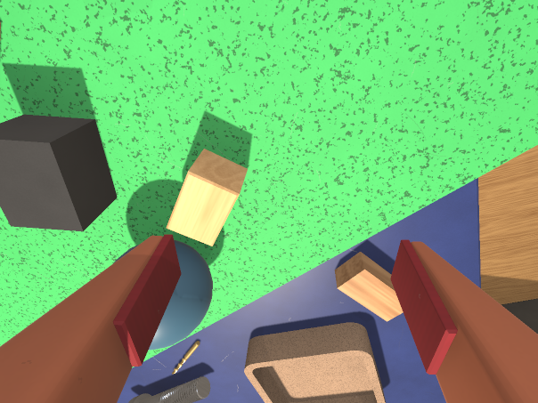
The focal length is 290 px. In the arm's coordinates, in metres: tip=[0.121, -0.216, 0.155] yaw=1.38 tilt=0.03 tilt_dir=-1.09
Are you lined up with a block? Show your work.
Block: at (207, 197)
Spot straight below the gripper: (292, 134)
Gap right in the picture ≈ -0.045 m
Gap up in the picture ≈ -0.026 m
Picture right, in the arm's axes = (cos(yaw), sin(yaw)) = (cos(1.38), sin(1.38)) = (0.190, 0.982)
Picture up, in the arm's axes = (-sin(yaw), cos(yaw)) = (-0.982, 0.190)
Move = gap right · picture right + gap up · picture up = -0.045 · (0.190, 0.982) + (-0.026) · (-0.982, 0.190) = (0.017, -0.049) m
Goal = tip + move = (0.121, -0.216) + (0.017, -0.049) = (0.138, -0.265) m
Length of the move = √(0.017² + (-0.049)²) = 0.052 m
Lined up (within 0.02 m)? 0.052 ≥ 0.02, so no
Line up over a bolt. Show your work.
Bolt: at (177, 393)
Spot straight below the gripper: (292, 134)
Gap right in the picture ≈ -0.110 m
Gap up in the picture ≈ -0.280 m
Picture right, in the arm's axes = (cos(yaw), sin(yaw)) = (cos(1.38), sin(1.38)) = (0.190, 0.982)
Picture up, in the arm's axes = (-sin(yaw), cos(yaw)) = (-0.982, 0.190)
Move = gap right · picture right + gap up · picture up = -0.110 · (0.190, 0.982) + (-0.280) · (-0.982, 0.190) = (0.254, -0.161) m
Goal = tip + move = (0.121, -0.216) + (0.254, -0.161) = (0.375, -0.377) m
Length of the move = √(0.254² + (-0.161)²) = 0.301 m
Lined up already (within 0.02 m)? 0.301 ≥ 0.02, so no
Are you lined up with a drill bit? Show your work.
Drill bit: at (187, 356)
Spot straight below the gripper: (292, 134)
Gap right in the picture ≈ -0.098 m
Gap up in the picture ≈ -0.233 m
Picture right, in the arm's axes = (cos(yaw), sin(yaw)) = (cos(1.38), sin(1.38)) = (0.190, 0.982)
Picture up, in the arm's axes = (-sin(yaw), cos(yaw)) = (-0.982, 0.190)
Move = gap right · picture right + gap up · picture up = -0.098 · (0.190, 0.982) + (-0.233) · (-0.982, 0.190) = (0.210, -0.141) m
Goal = tip + move = (0.121, -0.216) + (0.210, -0.141) = (0.331, -0.357) m
Length of the move = √(0.210² + (-0.141)²) = 0.253 m
Lined up (within 0.02 m)? 0.253 ≥ 0.02, so no
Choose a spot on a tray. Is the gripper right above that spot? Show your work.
Tray: at (315, 374)
Spot straight below the gripper: (292, 134)
Gap right in the picture ≈ 0.031 m
Gap up in the picture ≈ -0.258 m
Picture right, in the arm's axes = (cos(yaw), sin(yaw)) = (cos(1.38), sin(1.38)) = (0.190, 0.982)
Picture up, in the arm's axes = (-sin(yaw), cos(yaw)) = (-0.982, 0.190)
Move = gap right · picture right + gap up · picture up = 0.031 · (0.190, 0.982) + (-0.258) · (-0.982, 0.190) = (0.259, -0.019) m
Goal = tip + move = (0.121, -0.216) + (0.259, -0.019) = (0.380, -0.235) m
Length of the move = √(0.259² + (-0.019)²) = 0.260 m
Lined up (within 0.02 m)? 0.260 ≥ 0.02, so no
